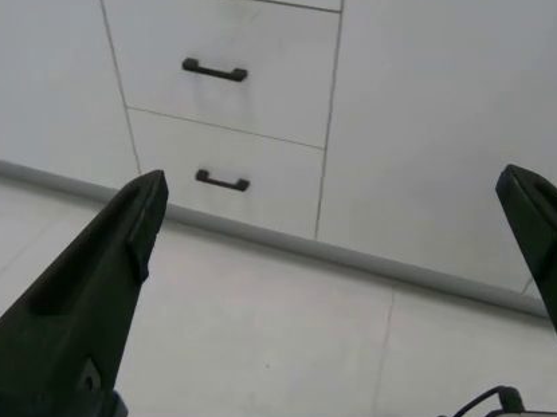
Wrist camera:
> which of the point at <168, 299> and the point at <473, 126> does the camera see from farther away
the point at <168, 299>
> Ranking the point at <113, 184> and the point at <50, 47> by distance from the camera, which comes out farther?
the point at <113, 184>
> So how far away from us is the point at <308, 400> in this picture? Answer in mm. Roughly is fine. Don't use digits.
seven hundred twenty-nine millimetres
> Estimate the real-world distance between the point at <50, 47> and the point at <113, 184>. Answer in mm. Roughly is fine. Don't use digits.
two hundred eighty-eight millimetres
